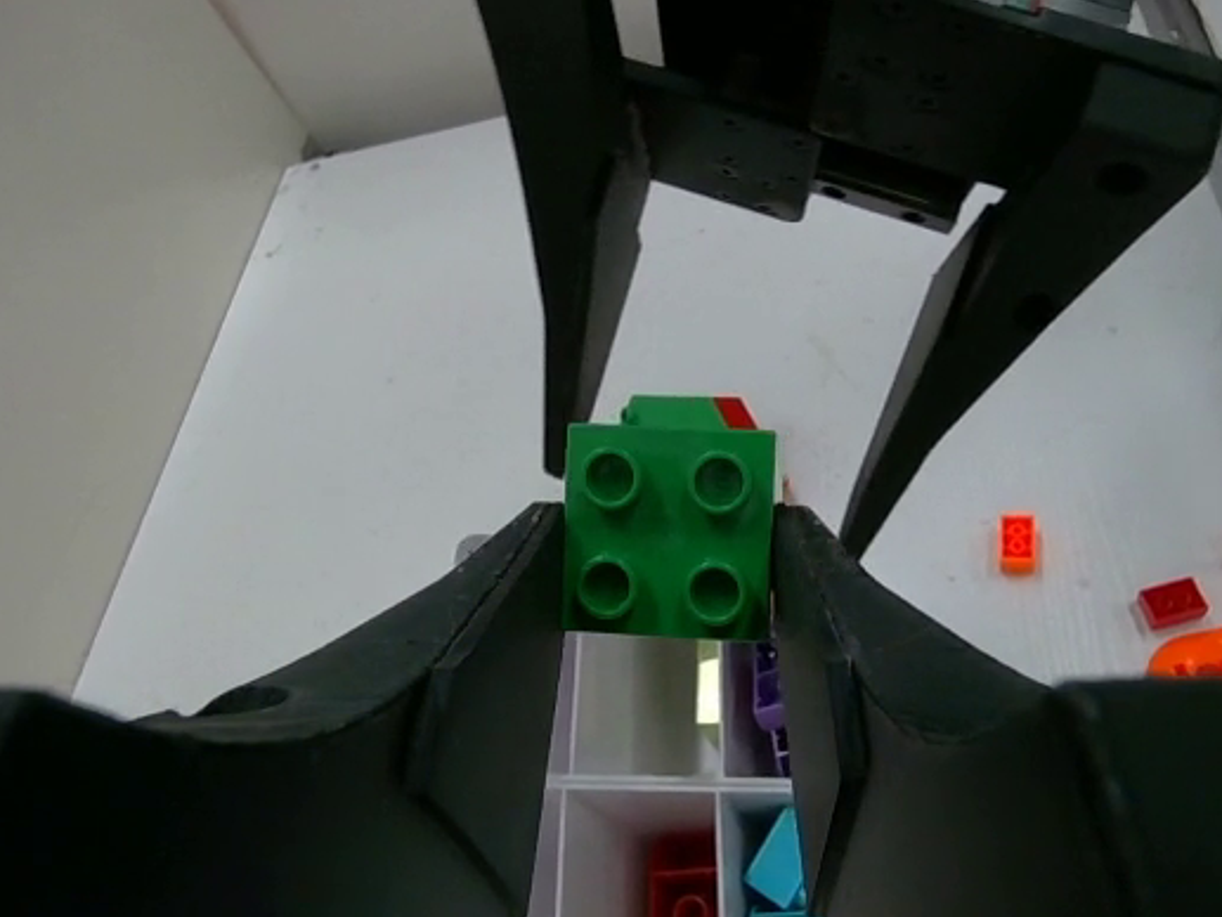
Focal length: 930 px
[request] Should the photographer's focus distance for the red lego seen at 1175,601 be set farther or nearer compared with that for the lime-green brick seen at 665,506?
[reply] farther
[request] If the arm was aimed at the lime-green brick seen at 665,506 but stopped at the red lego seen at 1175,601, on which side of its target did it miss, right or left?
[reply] right
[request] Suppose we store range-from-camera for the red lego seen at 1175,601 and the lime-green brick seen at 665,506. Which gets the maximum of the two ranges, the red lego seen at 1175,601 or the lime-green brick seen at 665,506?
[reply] the red lego
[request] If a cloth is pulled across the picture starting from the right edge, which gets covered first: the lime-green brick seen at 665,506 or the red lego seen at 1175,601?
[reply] the red lego
